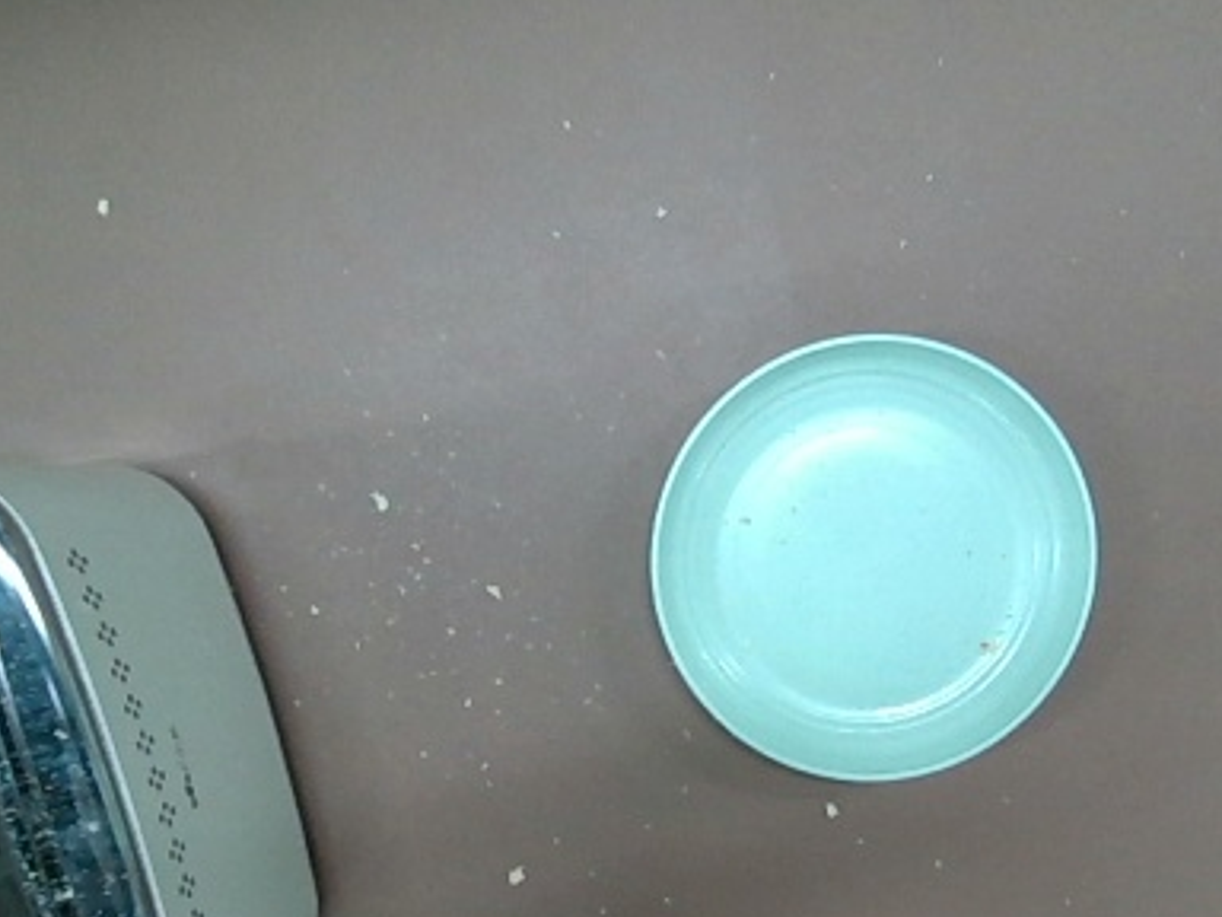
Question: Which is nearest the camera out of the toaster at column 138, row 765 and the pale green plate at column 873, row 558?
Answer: The toaster.

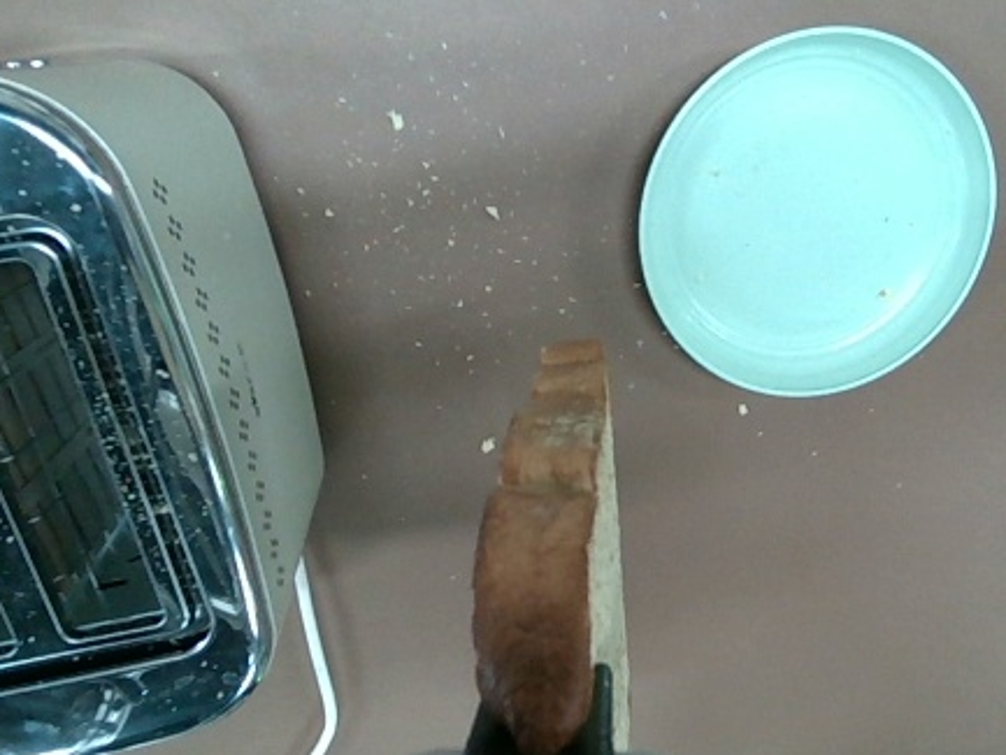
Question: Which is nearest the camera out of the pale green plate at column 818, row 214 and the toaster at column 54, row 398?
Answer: The toaster.

